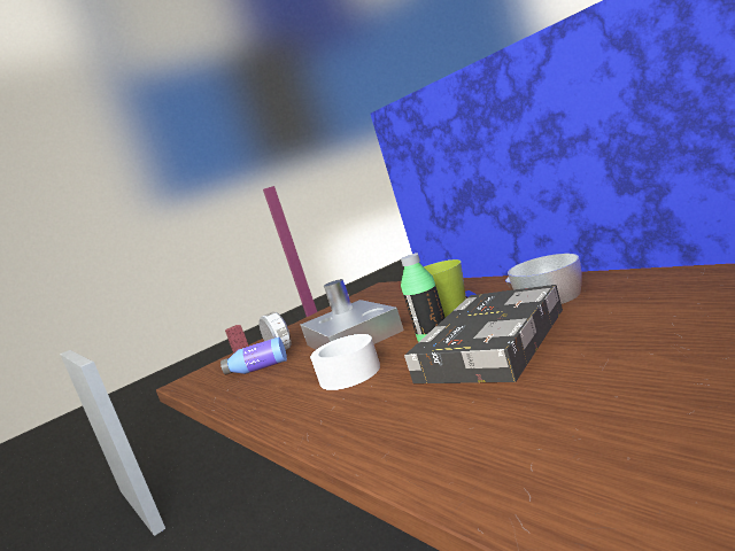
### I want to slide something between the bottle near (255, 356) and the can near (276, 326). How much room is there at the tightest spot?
about 9 mm

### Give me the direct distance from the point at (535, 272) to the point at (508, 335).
about 317 mm

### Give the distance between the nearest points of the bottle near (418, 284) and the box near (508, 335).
about 27 mm

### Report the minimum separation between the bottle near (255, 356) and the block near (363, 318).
about 49 mm

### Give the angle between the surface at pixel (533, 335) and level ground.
about 90°

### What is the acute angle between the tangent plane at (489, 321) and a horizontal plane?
about 0°

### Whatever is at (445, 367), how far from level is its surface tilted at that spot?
about 90°

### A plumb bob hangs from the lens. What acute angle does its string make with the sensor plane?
about 10°

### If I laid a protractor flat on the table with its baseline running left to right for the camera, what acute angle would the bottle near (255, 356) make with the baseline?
about 4°

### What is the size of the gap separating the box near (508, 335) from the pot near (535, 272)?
about 13 mm

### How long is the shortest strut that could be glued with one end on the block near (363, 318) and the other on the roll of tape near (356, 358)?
about 38 mm

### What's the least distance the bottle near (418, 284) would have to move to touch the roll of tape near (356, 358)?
about 82 mm

